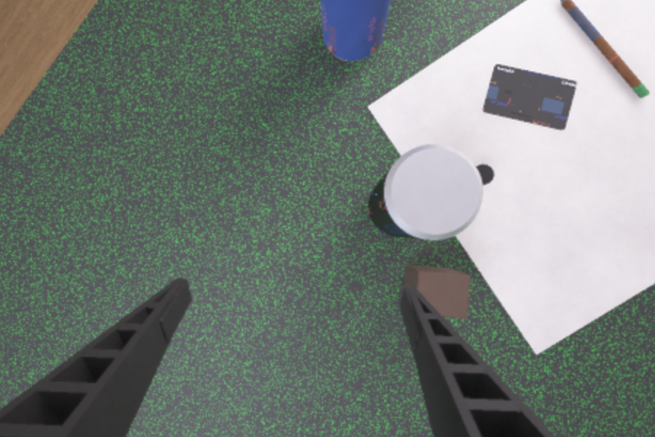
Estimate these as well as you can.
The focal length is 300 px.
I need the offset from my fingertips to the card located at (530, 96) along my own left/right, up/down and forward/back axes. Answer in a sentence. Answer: For the jaws to reach the card located at (530, 96), they need to travel 229 mm to the right, 59 mm up and 237 mm forward.
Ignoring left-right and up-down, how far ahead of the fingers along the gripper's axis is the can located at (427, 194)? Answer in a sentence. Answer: Ignoring sideways offset, the can located at (427, 194) is ahead of the fingertips along the gripper's axis by 78 mm.
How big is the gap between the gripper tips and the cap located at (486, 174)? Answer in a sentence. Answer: The separation between the fingertips and the cap located at (486, 174) measures 257 mm.
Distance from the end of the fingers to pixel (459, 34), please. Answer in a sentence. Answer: Pixel (459, 34) is located 342 mm from the end effector's fingertips.
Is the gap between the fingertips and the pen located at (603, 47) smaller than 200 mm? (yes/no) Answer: no
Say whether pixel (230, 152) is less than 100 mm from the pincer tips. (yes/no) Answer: no
